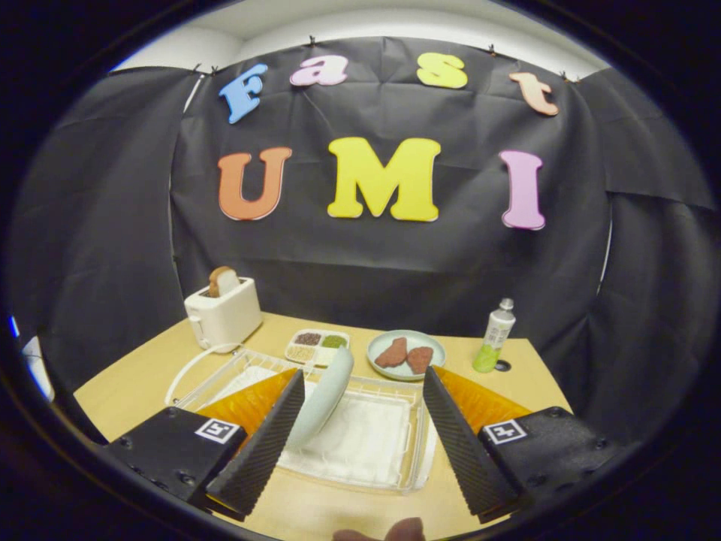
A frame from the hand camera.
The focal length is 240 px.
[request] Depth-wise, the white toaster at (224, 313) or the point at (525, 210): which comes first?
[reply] the white toaster at (224, 313)
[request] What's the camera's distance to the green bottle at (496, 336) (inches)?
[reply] 18 in
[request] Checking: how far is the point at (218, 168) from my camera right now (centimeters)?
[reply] 75 cm
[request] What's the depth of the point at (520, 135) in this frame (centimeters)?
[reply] 56 cm
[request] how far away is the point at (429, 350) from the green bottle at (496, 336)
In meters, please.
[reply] 0.18 m
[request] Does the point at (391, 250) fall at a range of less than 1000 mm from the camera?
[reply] yes
